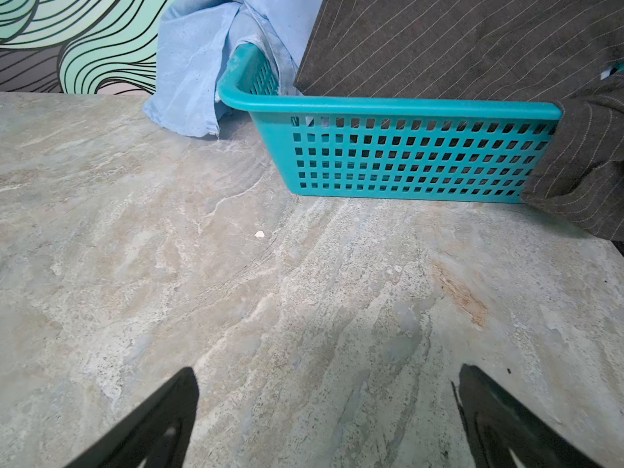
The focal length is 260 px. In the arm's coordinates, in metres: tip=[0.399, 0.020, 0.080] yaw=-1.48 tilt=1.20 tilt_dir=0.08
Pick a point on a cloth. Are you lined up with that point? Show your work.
Cloth: at (608, 178)
Spot straight below the gripper: (317, 418)
Error right in the picture: about 0.188 m
Error up in the picture: about 0.110 m
Picture right, in the arm's axes = (cos(yaw), sin(yaw)) = (cos(-1.48), sin(-1.48)) = (0.091, -0.996)
Picture up, in the arm's axes = (-sin(yaw), cos(yaw)) = (0.996, 0.091)
Move = error right * picture right + error up * picture up = 0.188 * (0.091, -0.996) + 0.110 * (0.996, 0.091) = (0.127, -0.177) m
Target = tip + move = (0.399, 0.020) + (0.127, -0.177) = (0.526, -0.157) m
Distance to move = sqrt(0.127^2 + (-0.177)^2) = 0.218 m
Lined up (within 0.02 m)? 0.218 >= 0.02, so no
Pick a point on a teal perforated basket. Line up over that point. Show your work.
Teal perforated basket: at (348, 147)
Spot straight below the gripper: (317, 418)
Error right in the picture: about 0.023 m
Error up in the picture: about 0.160 m
Picture right, in the arm's axes = (cos(yaw), sin(yaw)) = (cos(-1.48), sin(-1.48)) = (0.091, -0.996)
Picture up, in the arm's axes = (-sin(yaw), cos(yaw)) = (0.996, 0.091)
Move = error right * picture right + error up * picture up = 0.023 * (0.091, -0.996) + 0.160 * (0.996, 0.091) = (0.161, -0.008) m
Target = tip + move = (0.399, 0.020) + (0.161, -0.008) = (0.560, 0.012) m
Distance to move = sqrt(0.161^2 + (-0.008)^2) = 0.161 m
Lined up to begin with (within 0.02 m)? 0.161 >= 0.02, so no
